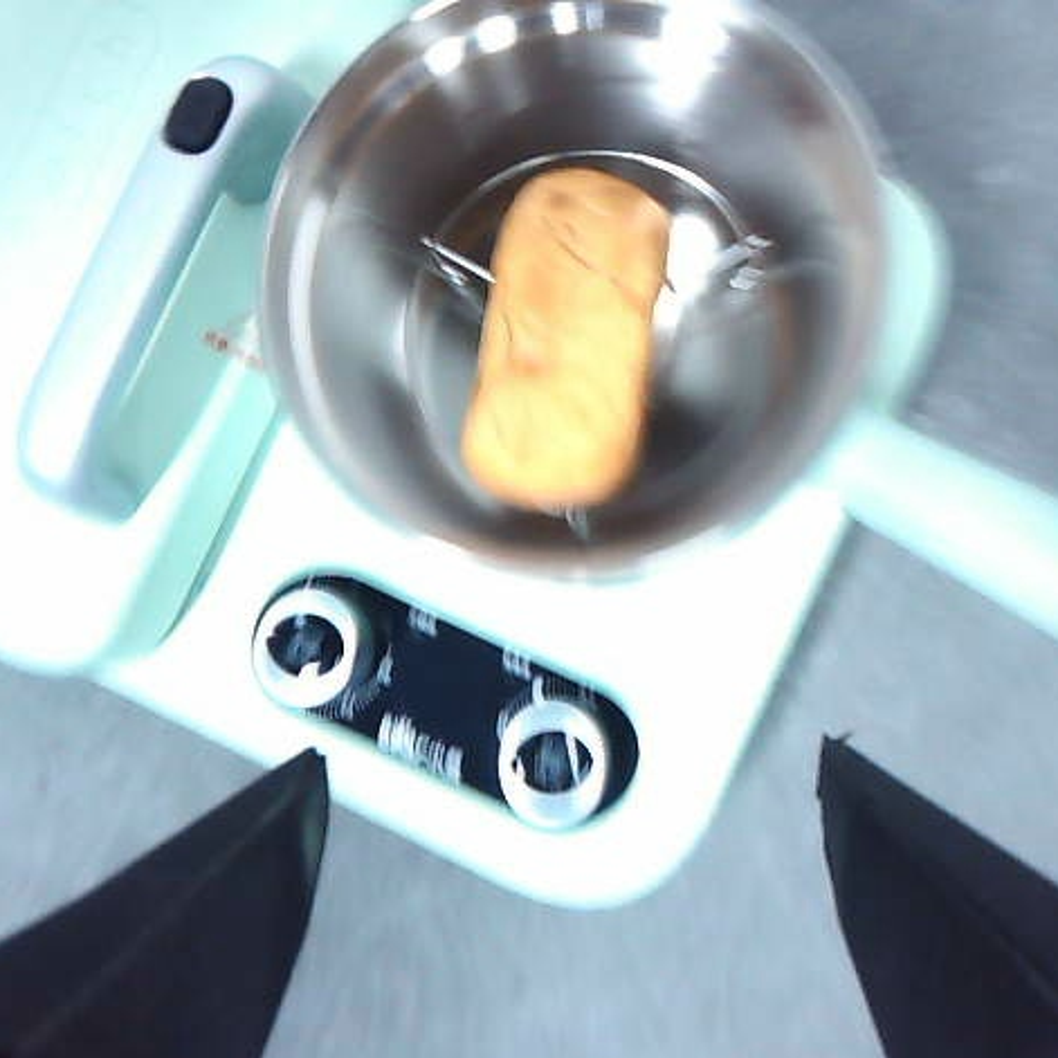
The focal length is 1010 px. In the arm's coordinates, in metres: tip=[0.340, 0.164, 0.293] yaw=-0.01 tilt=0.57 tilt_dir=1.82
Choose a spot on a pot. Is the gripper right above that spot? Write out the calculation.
Pot: pixel (338, 315)
Where the gripper would land: (669, 743)
Gap right in the image ≈ -0.081 m
Gap up in the image ≈ 0.110 m
Image right, in the arm's axes = (cos(yaw), sin(yaw)) = (cos(-0.01), sin(-0.01)) = (1.000, -0.010)
Image up, in the arm's axes = (-sin(yaw), cos(yaw)) = (0.010, 1.000)
Move = gap right · image right + gap up · image up = -0.081 · (1.000, -0.010) + 0.110 · (0.010, 1.000) = (-0.080, 0.111) m
Goal = tip + move = (0.340, 0.164) + (-0.080, 0.111) = (0.260, 0.275) m
Distance to move = √((-0.080)² + 0.111²) = 0.137 m
Lined up (within 0.02 m)? 0.137 ≥ 0.02, so no
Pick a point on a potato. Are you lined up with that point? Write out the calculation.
Potato: pixel (560, 340)
Where the gripper would land: (669, 743)
Gap right in the image ≈ -0.021 m
Gap up in the image ≈ 0.099 m
Image right, in the arm's axes = (cos(yaw), sin(yaw)) = (cos(-0.01), sin(-0.01)) = (1.000, -0.010)
Image up, in the arm's axes = (-sin(yaw), cos(yaw)) = (0.010, 1.000)
Move = gap right · image right + gap up · image up = -0.021 · (1.000, -0.010) + 0.099 · (0.010, 1.000) = (-0.020, 0.099) m
Goal = tip + move = (0.340, 0.164) + (-0.020, 0.099) = (0.320, 0.263) m
Distance to move = √((-0.020)² + 0.099²) = 0.101 m
Lined up (within 0.02 m)? 0.101 ≥ 0.02, so no
